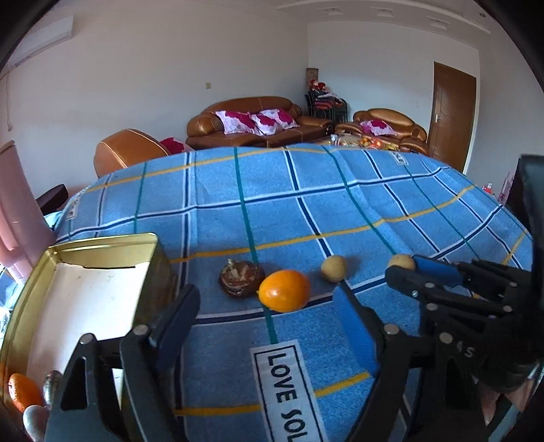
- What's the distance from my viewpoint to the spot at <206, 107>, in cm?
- 230.3 cm.
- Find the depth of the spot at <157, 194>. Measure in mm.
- 274 mm.
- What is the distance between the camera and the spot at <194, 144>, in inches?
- 83.1 in.
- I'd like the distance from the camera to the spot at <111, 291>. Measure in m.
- 0.171 m.
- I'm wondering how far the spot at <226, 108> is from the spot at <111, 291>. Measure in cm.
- 270.3 cm.
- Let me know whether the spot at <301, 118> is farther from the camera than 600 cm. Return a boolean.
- False
